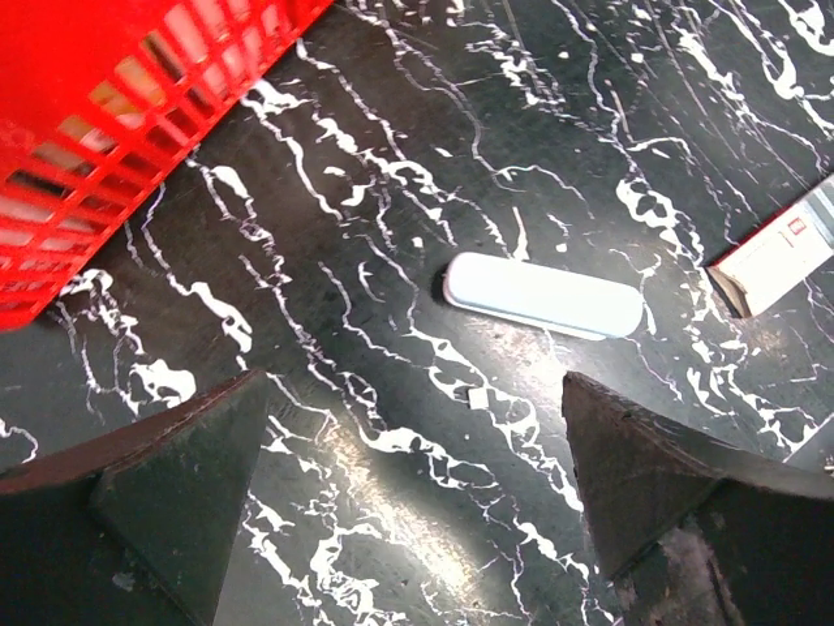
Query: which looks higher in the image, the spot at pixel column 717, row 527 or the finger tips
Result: the finger tips
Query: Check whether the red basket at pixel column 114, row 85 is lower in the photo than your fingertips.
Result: no
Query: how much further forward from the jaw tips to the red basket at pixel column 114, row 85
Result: 4.9 inches
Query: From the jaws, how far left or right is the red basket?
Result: 4.9 inches to the left
